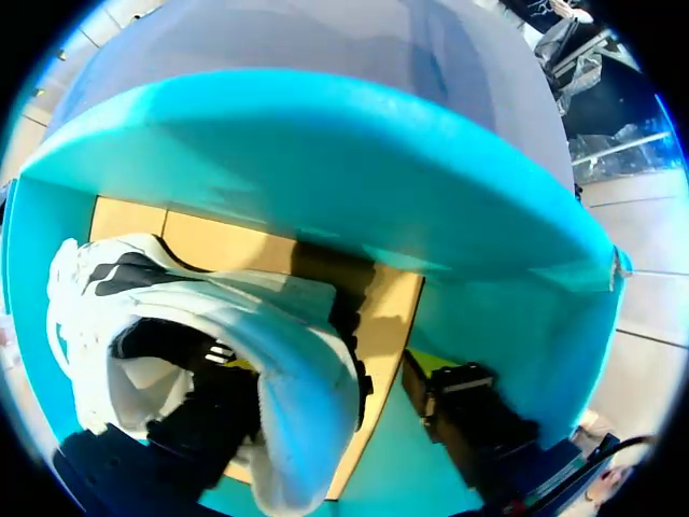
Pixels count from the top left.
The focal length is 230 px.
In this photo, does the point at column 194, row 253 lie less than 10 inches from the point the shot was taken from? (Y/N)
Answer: Y
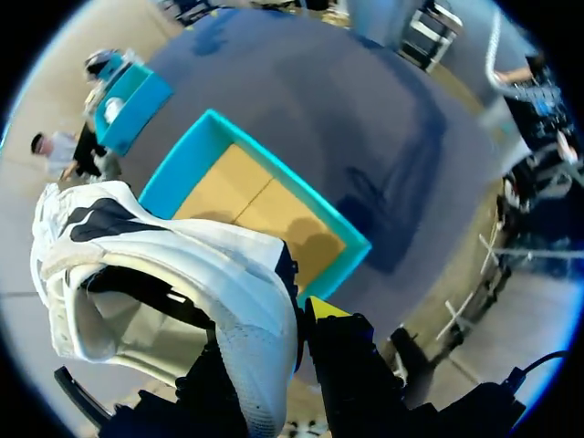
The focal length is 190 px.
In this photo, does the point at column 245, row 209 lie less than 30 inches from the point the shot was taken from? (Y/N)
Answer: Y
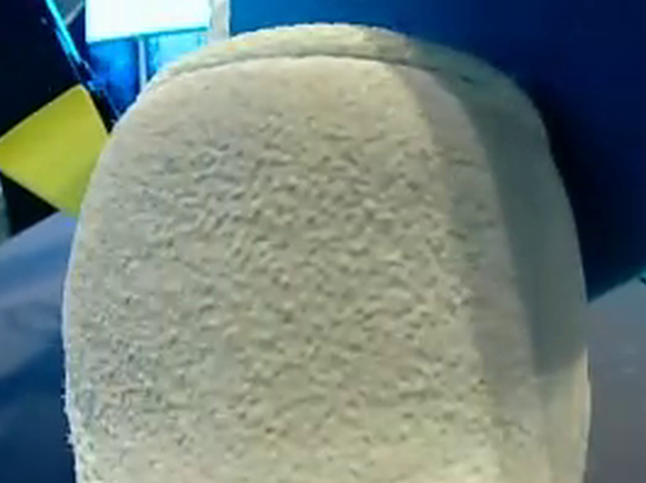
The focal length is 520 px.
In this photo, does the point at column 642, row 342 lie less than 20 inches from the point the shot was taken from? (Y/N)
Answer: Y
